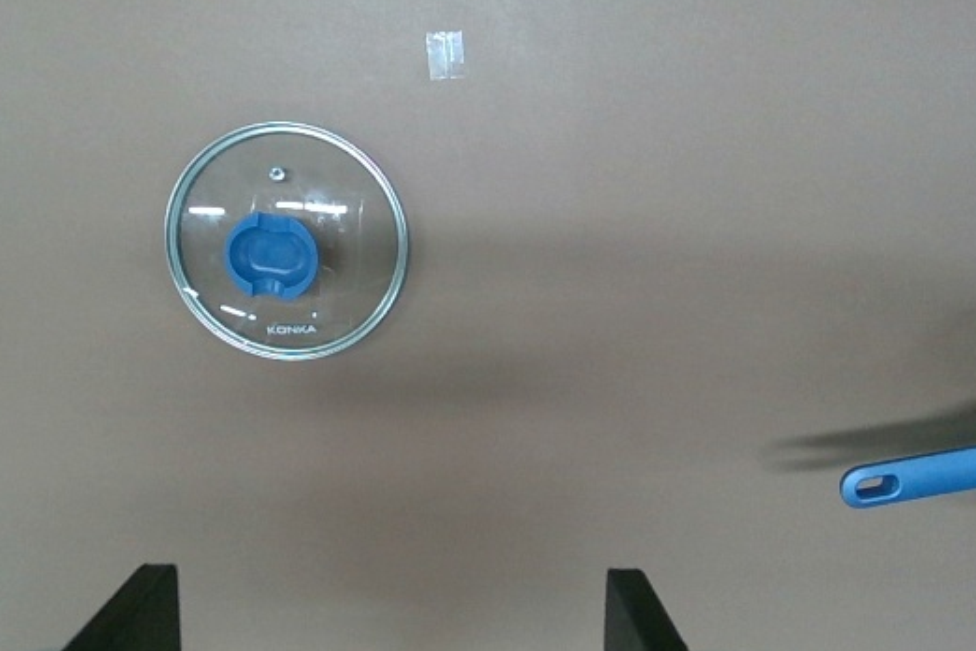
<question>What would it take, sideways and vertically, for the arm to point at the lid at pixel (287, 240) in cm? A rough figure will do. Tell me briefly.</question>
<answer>9 cm to the left and 8 cm up, roughly.</answer>
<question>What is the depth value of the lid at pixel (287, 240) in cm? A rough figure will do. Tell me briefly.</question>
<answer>Roughly 47 cm.</answer>
